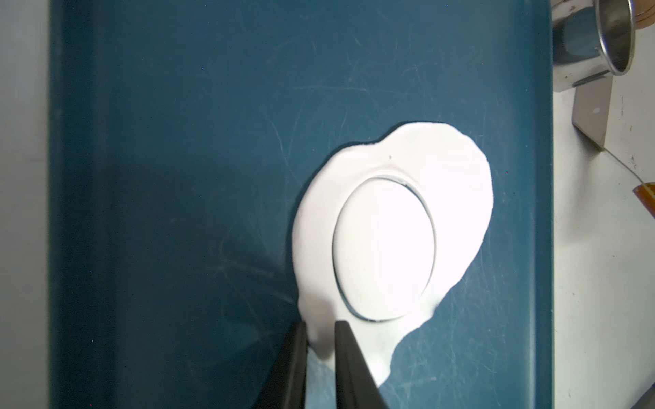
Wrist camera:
**Using camera axes x right, y down, z forward, what displacement in cm would take the gripper's fingertips to the dough?**
(7.8, -5.9, 3.9)

**Work out the vector from the gripper's fingertips to the dumpling wrapper, giving x, y, z in cm along the camera axes x right, y down, z forward.**
(3.0, -2.8, 1.7)

